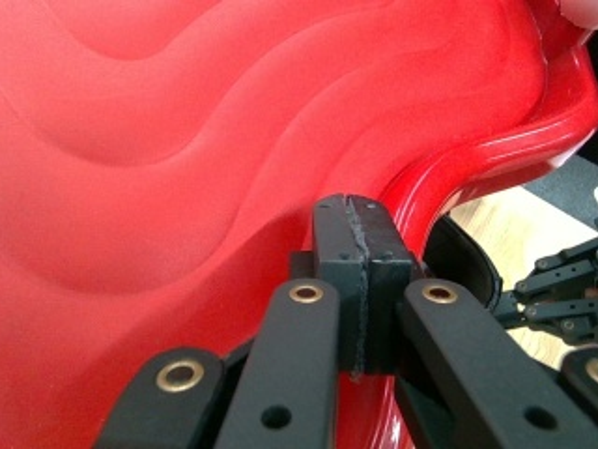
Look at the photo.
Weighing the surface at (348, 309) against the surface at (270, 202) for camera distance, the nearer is the surface at (348, 309).
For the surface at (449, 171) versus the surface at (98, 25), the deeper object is the surface at (449, 171).
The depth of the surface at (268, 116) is 14 cm.
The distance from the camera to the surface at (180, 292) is 11 cm.
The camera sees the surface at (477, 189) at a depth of 15 cm.
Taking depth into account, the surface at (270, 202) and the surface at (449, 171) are 6 cm apart.
